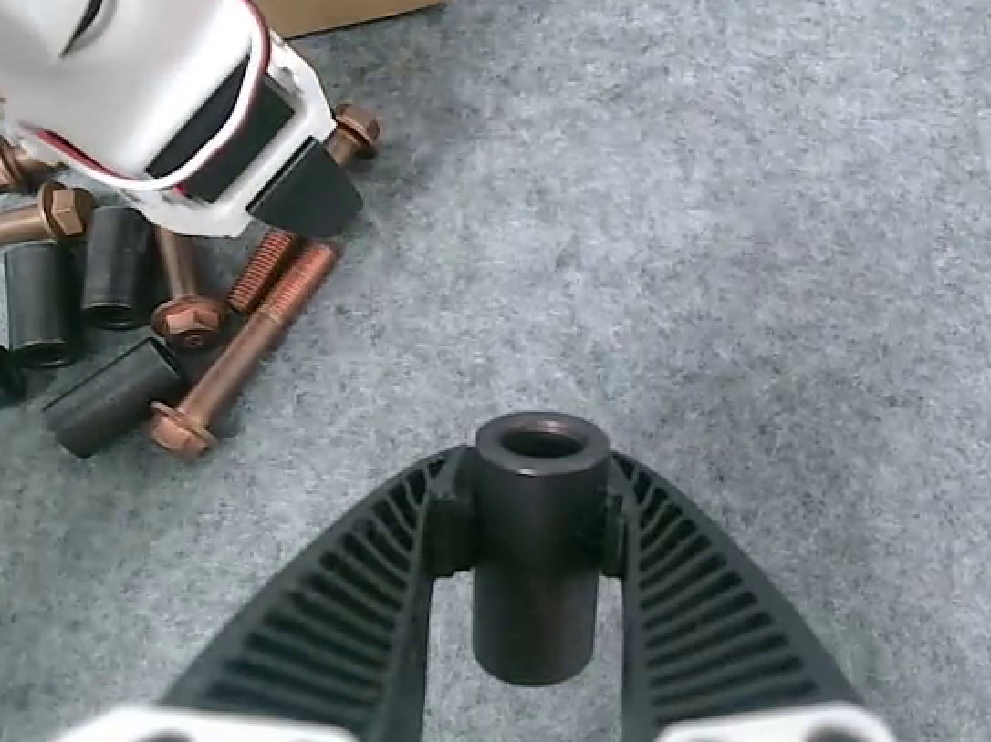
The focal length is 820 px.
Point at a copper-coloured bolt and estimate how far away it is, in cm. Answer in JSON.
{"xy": [177, 427], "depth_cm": 22.4}
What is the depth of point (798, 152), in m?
0.279
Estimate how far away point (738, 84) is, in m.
0.289
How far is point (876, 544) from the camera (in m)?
0.230
